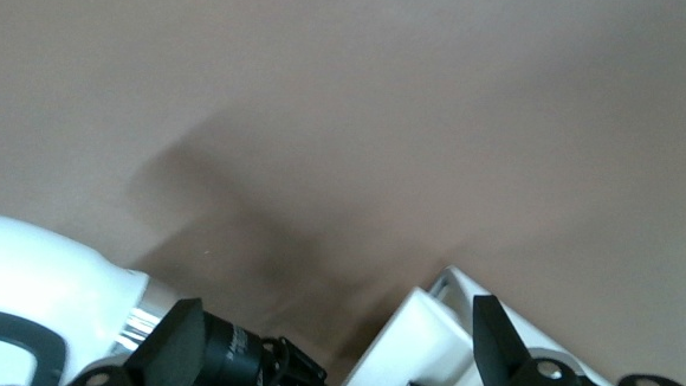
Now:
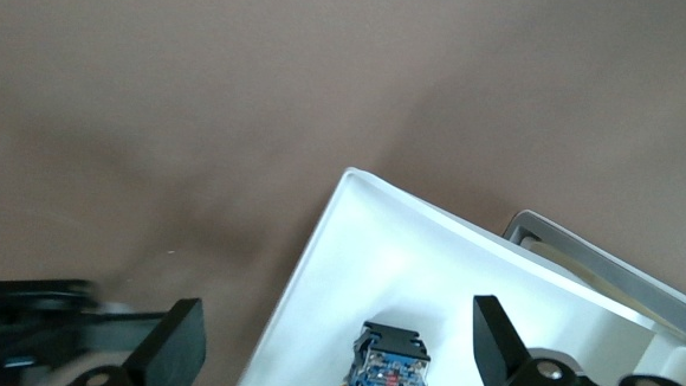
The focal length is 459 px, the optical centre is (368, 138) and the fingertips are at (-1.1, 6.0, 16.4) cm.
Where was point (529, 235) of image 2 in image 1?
[446, 283]
